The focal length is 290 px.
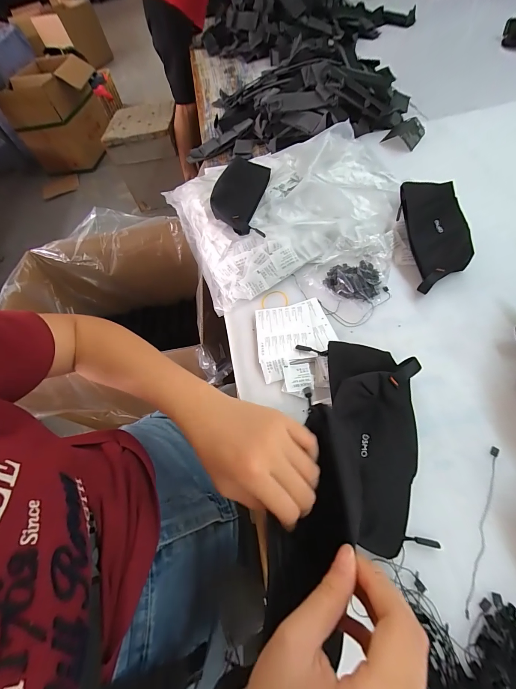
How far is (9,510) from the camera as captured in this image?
197mm

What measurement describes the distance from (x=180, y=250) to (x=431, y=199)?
2.399 ft

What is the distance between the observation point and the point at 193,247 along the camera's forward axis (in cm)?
60.6

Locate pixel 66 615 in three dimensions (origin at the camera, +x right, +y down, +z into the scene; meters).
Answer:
(-0.127, 0.176, 0.206)

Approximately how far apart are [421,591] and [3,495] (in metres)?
0.388

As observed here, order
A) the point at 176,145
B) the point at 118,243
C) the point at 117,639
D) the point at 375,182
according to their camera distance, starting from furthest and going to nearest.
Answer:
the point at 176,145 > the point at 118,243 > the point at 375,182 > the point at 117,639

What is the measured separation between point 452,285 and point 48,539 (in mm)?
593

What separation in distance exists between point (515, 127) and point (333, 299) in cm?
68.0

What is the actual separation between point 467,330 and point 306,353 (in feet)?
0.804

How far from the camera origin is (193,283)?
1.081 m

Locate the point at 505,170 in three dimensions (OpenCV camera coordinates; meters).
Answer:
(0.548, -0.391, 0.626)

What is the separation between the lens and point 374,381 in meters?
0.381

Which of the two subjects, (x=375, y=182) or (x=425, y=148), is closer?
(x=375, y=182)

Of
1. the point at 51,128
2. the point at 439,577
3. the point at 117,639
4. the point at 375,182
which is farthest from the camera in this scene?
the point at 51,128

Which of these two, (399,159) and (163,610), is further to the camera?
(399,159)

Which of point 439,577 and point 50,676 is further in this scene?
point 439,577

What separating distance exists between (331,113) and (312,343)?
631mm

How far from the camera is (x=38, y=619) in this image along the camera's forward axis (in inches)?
7.50

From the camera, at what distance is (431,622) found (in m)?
0.315

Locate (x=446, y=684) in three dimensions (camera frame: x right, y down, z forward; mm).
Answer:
(169, 300, 294)

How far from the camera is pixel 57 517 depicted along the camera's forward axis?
0.224 metres

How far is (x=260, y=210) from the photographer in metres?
0.550

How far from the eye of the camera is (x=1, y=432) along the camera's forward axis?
0.748 ft
